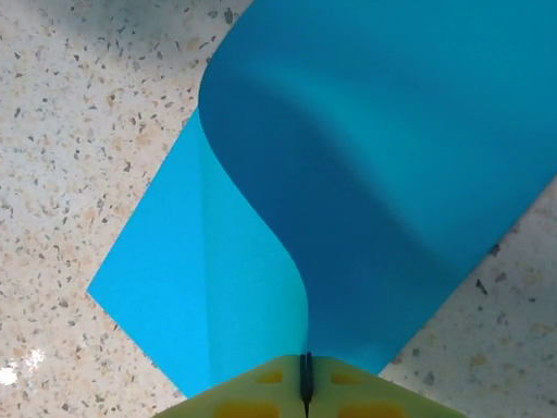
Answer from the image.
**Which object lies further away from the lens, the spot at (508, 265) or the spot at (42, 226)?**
spot at (42, 226)

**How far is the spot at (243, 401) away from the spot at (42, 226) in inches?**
5.2

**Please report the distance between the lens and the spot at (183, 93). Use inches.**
5.6

